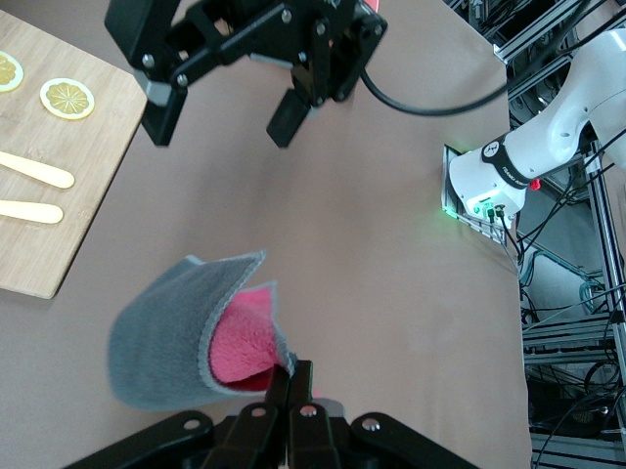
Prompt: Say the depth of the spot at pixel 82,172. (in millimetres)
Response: 485 millimetres

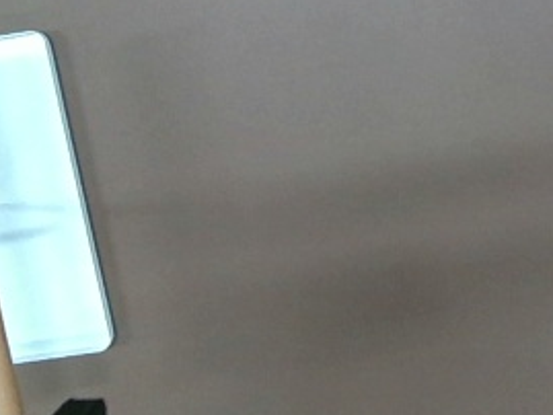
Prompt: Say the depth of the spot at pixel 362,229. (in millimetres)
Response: 581 millimetres

